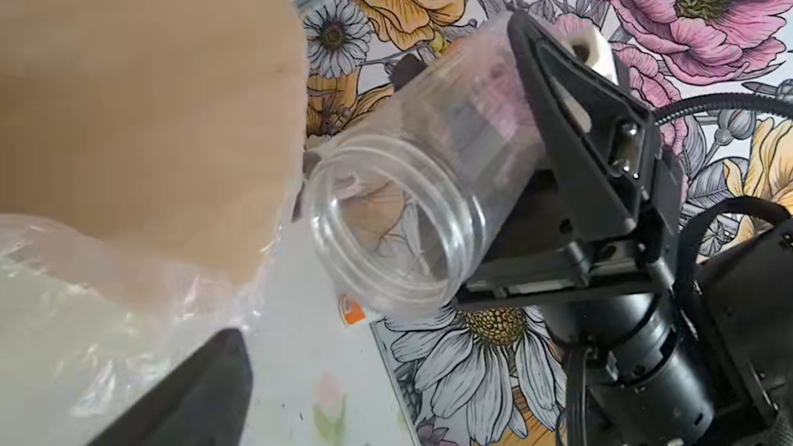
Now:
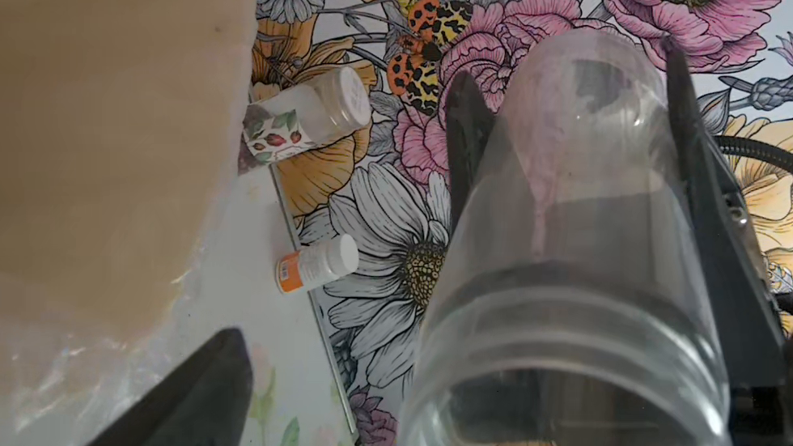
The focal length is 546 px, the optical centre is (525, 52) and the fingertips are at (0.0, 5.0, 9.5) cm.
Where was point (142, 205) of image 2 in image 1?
[233, 201]
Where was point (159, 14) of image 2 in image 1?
[232, 62]
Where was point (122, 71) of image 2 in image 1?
[207, 108]
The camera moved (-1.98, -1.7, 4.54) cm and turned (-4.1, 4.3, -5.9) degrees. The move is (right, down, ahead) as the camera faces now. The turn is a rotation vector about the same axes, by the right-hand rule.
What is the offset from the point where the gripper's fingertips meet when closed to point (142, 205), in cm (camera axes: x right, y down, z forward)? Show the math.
In image 1: (233, 201)
Lens distortion: small
Corrected for the turn = (233, 201) rotated by (4.1, -4.3, 5.9) degrees = (171, 132)
Shift in y = 132 - 205 = -73 px
Pixels from centre = 132 - 52 = 80 px
Depth = (focal length · move down - pixels from centre · move ahead) / shift = (546 · (-1.7) - 80 · 4.54) / (-73) = (-928.2 - 363.2) / (-73) = -1291.4 / (-73) = 17.7 cm
Right of the camera ≈ -12.4 cm
Down from the camera ≈ 4.6 cm
Offset = (right, down, depth) - fingertips = (-12.4, 4.6, 17.7) - (0.0, 5.0, 9.5) = (-12.4, -0.4, 8.2) cm
Between the fingers? no
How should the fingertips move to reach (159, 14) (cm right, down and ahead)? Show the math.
In image 1: (232, 62)
Lens distortion: small, but non-square pixels can throw off triangulation
Depth by eye ≈ 23.5 cm
Right of the camera = (x - centre x) · depth / focal length = (159 - 525) · 23.5 / 546 = -15.8 cm
Down from the camera = (y - centre y) · depth / focal length = (14 - 52) · 23.5 / 546 = -1.6 cm
Offset = (right, down, depth) - fingertips = (-15.8, -1.6, 23.5) - (0.0, 5.0, 9.5) = (-15.8, -6.6, 14.0) cm
Between the fingers? no
